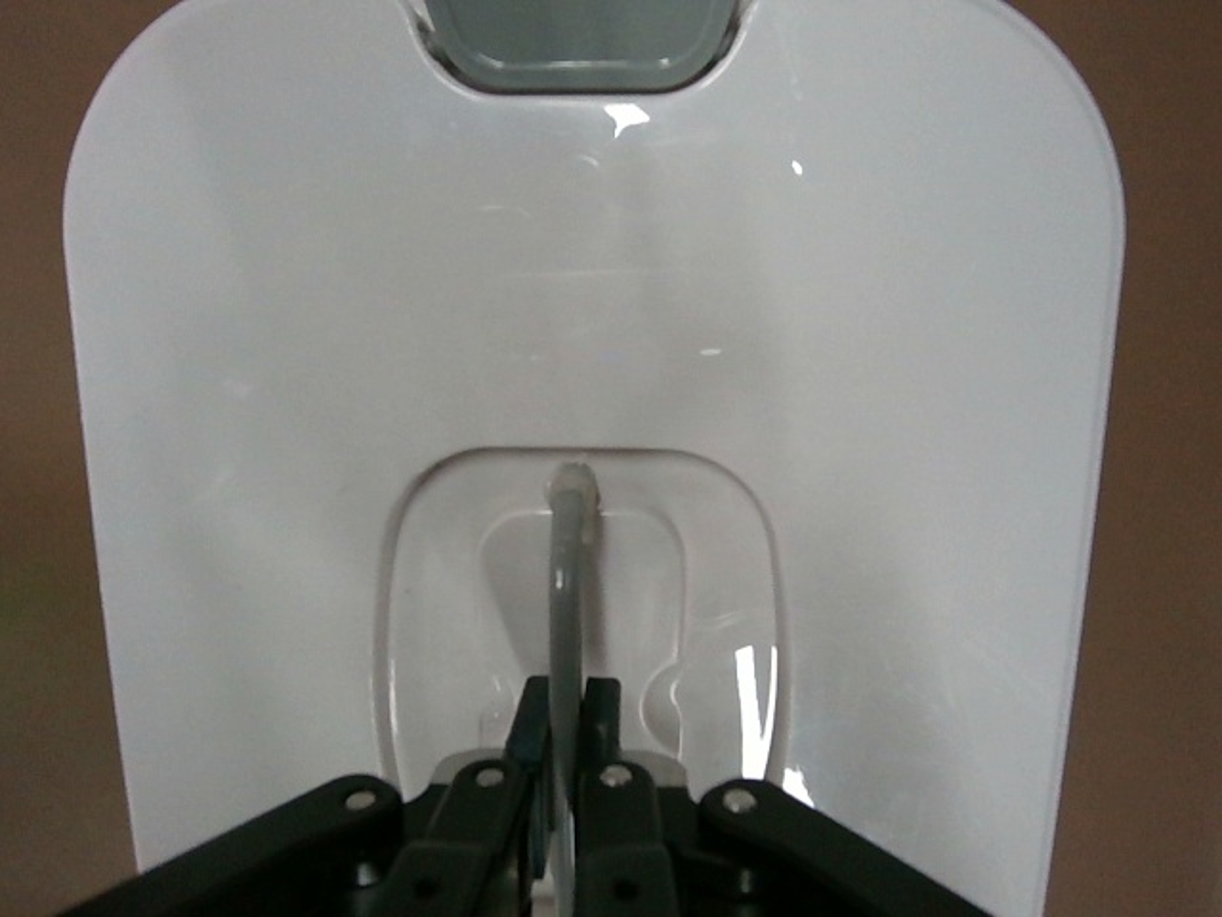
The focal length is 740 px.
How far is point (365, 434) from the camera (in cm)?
17.2
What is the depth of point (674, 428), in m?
0.167
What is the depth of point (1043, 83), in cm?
14.6
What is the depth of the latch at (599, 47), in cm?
15.1
